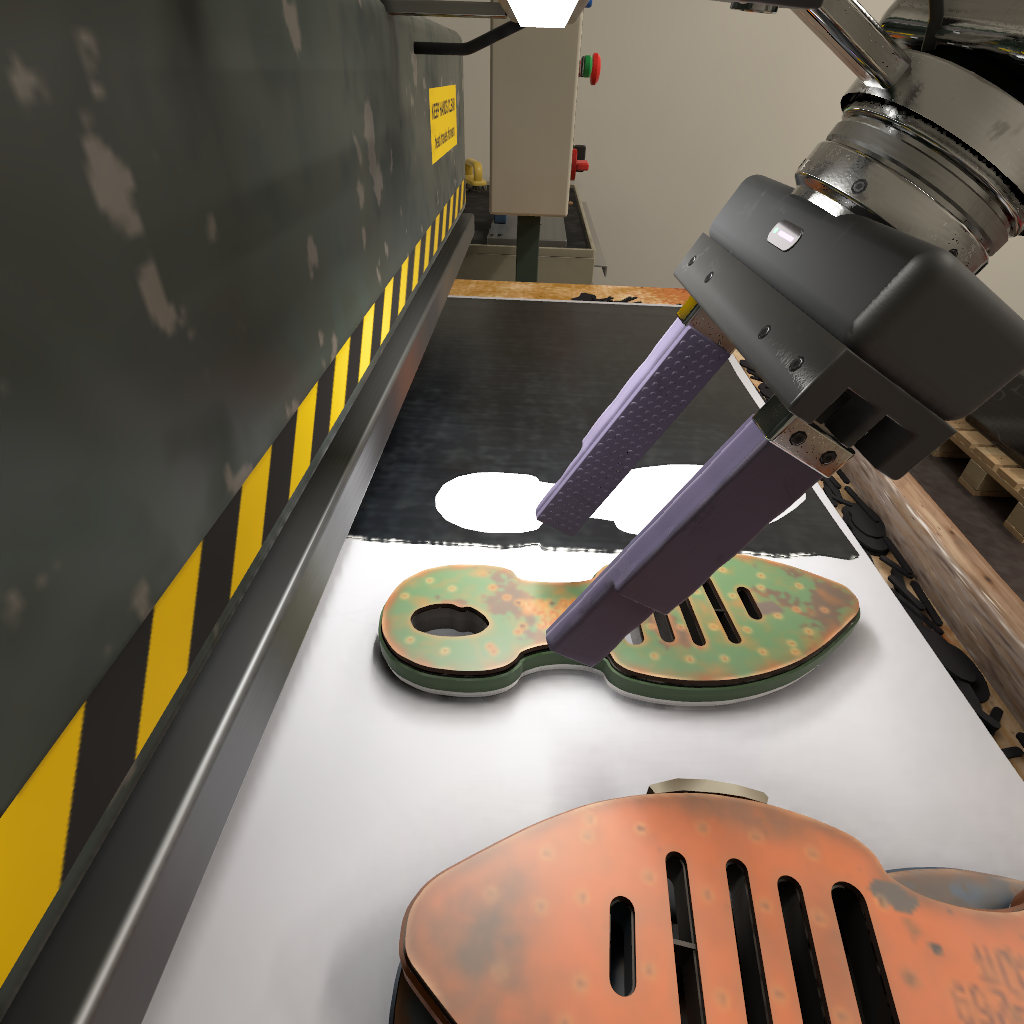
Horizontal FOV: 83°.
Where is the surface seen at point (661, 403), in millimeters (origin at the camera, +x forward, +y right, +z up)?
(266, 68, 50)

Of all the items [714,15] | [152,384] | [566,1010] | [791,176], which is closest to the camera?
[152,384]

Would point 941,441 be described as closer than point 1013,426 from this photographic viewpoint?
Yes

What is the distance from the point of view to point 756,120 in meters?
1.801

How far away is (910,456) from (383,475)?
337 millimetres

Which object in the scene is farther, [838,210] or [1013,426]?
[1013,426]

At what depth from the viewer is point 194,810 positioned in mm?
142

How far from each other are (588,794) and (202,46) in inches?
11.03

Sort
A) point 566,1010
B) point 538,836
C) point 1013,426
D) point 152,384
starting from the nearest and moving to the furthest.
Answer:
point 152,384 → point 566,1010 → point 538,836 → point 1013,426

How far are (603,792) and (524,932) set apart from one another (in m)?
0.081

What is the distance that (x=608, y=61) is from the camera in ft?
5.673

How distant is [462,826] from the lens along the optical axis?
0.767ft

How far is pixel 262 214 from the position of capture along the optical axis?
0.184m

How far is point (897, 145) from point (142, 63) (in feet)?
0.613

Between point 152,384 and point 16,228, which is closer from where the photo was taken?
point 16,228

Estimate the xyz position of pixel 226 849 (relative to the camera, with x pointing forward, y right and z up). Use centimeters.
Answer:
(22.5, -11.0, -13.1)

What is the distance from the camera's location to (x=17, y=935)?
103 millimetres

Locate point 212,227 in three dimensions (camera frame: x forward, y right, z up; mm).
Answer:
(156, -80, 76)

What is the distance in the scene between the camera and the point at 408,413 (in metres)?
0.507

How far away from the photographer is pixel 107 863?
5.09 inches

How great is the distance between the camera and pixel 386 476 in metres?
0.428

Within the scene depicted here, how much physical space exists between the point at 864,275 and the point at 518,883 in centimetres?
20.2

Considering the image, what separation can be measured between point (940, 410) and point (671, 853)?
0.159 meters
